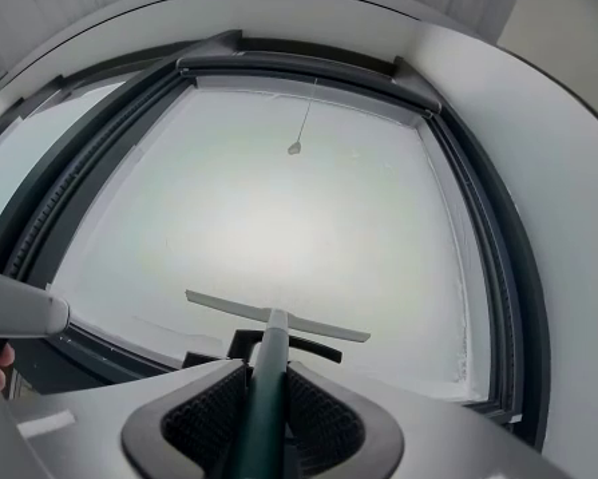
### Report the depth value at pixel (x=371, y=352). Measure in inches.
10 in

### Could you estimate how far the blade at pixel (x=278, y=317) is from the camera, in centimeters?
15 cm

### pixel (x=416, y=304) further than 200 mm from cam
Yes

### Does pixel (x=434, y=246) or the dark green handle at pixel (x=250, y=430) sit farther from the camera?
Pixel (x=434, y=246)

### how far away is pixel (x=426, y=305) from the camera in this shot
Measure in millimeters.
298 mm

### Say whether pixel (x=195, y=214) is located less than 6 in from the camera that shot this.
No

